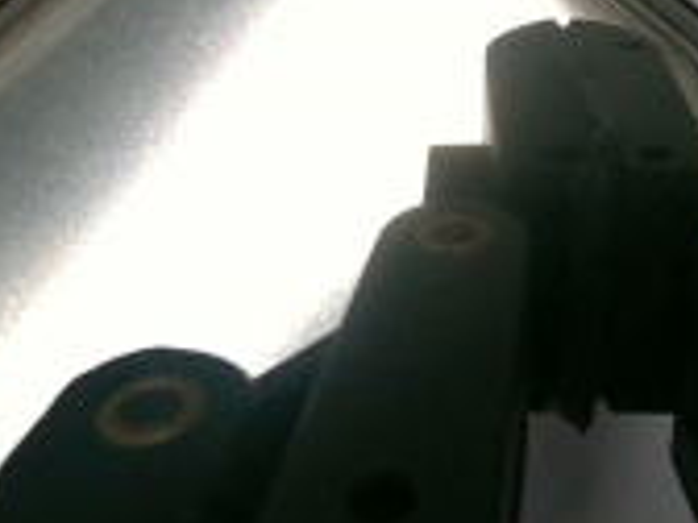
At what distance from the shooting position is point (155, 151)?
0.383ft

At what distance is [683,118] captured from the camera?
85 mm

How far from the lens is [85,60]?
119mm

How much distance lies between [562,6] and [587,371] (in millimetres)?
56

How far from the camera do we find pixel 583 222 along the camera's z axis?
0.081 meters

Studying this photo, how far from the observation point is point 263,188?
0.378 ft

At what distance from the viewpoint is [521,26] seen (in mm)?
116

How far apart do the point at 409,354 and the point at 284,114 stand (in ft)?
0.192

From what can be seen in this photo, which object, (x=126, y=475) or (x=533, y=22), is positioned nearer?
(x=126, y=475)

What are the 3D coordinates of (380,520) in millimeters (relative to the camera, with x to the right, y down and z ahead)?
(2, 15, 56)

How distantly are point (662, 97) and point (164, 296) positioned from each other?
6.3cm

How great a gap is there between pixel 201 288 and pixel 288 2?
0.127ft

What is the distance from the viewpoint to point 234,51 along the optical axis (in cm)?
11.9

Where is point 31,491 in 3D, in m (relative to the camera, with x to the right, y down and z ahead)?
(-0.019, 0.014, 0.060)

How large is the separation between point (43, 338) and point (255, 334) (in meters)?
0.024

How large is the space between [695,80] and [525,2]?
25 millimetres

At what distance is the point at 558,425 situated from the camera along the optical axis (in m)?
0.108

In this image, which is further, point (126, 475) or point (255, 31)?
point (255, 31)

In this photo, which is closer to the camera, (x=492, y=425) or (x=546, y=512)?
(x=492, y=425)

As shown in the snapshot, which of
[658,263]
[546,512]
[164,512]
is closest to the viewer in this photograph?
[164,512]

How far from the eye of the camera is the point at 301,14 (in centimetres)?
11.9

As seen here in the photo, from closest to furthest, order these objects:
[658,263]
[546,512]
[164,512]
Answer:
[164,512], [658,263], [546,512]

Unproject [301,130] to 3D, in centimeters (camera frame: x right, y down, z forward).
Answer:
(-0.6, -1.7, 11.6)
